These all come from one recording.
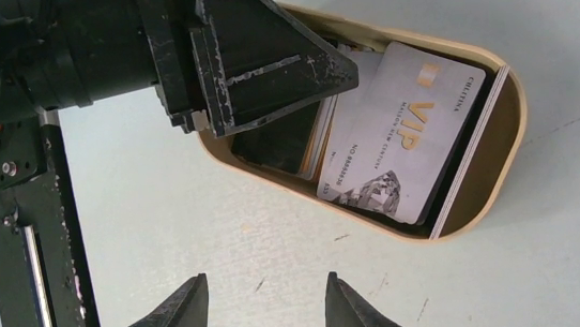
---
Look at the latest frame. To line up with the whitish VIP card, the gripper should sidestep right.
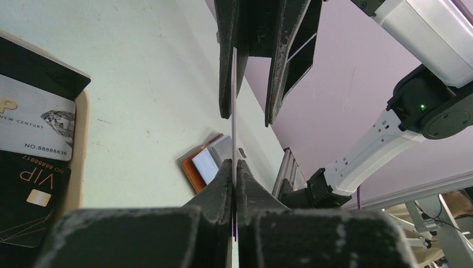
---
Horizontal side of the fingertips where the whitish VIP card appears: left
